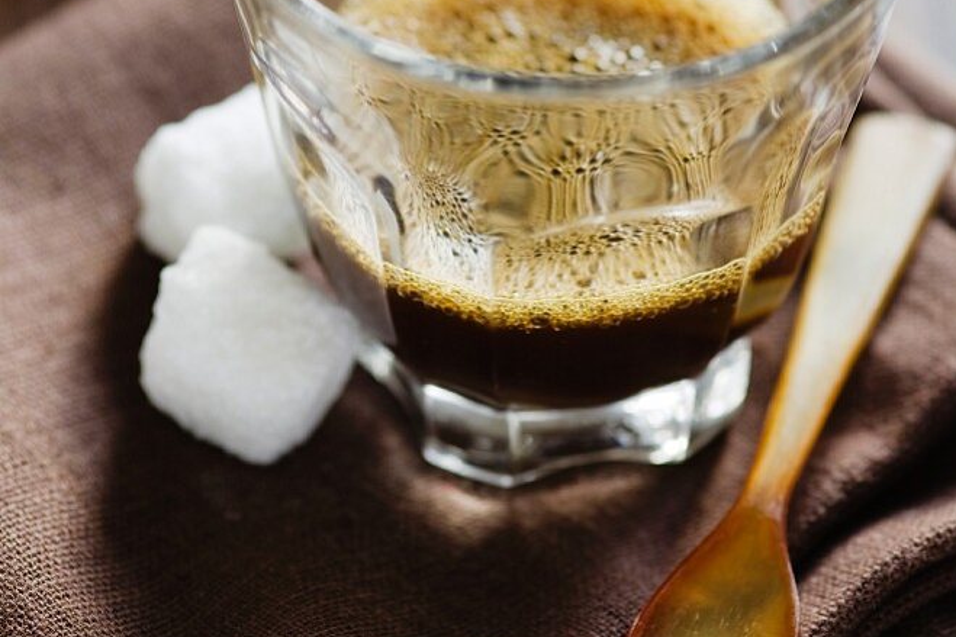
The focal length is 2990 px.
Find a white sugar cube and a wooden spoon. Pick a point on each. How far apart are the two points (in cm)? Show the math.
White sugar cube: at (244, 347), depth ≈ 32.3 cm
Wooden spoon: at (742, 565), depth ≈ 31.2 cm
Difference in the image plane ≈ 5.7 cm
Depth difference = 32.3 - 31.2 = 1.1 cm
Straight-line distance = √(difference in the image plane² + depth difference²) = √(5.7² + 1.1²) = 5.8 cm
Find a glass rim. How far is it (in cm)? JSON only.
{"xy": [524, 80], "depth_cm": 28.0}
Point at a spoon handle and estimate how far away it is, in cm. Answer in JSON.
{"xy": [847, 283], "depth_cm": 34.1}
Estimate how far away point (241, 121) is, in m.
0.35
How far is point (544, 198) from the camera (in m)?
0.30
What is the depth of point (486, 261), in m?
0.31
